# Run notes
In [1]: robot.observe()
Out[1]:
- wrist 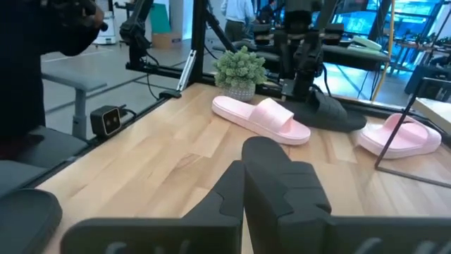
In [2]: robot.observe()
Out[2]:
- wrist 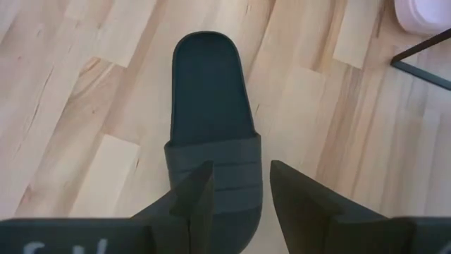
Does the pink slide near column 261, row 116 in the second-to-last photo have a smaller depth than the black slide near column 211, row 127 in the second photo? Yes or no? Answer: No.
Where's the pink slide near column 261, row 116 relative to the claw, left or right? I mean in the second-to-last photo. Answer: right
